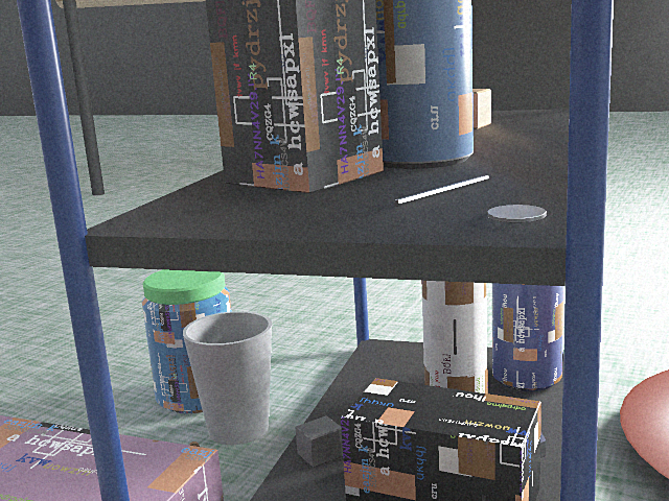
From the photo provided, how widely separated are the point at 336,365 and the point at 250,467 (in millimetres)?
198

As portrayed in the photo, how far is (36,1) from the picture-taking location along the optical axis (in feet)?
1.051

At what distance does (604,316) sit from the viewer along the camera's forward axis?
88.5 cm

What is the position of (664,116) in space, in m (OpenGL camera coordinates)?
(1.051, 0.428, -2.447)

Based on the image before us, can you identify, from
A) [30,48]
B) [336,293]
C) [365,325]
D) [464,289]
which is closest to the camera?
[30,48]

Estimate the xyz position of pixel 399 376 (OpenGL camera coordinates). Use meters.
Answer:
(0.063, -0.121, -0.735)

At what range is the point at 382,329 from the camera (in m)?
0.890

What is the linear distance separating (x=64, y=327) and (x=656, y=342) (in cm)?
69.5

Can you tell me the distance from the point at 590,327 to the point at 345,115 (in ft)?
0.638

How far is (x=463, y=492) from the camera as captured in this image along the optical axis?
1.636 ft

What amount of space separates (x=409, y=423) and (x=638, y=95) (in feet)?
7.803

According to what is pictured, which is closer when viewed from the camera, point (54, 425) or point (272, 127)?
point (272, 127)

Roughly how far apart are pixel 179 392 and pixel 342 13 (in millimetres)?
421

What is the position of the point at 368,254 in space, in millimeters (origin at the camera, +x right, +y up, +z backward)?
(14, -1, -312)

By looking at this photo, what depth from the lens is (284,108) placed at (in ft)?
1.335

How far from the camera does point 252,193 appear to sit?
42.1 cm

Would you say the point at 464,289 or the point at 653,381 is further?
the point at 653,381

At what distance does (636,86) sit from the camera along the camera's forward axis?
2.579m

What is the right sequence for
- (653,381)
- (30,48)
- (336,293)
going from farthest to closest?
(336,293)
(653,381)
(30,48)

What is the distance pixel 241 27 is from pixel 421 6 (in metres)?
0.102

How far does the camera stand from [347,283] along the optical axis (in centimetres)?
105.7

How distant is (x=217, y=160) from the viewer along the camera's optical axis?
216.1 cm

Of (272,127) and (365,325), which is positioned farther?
(365,325)
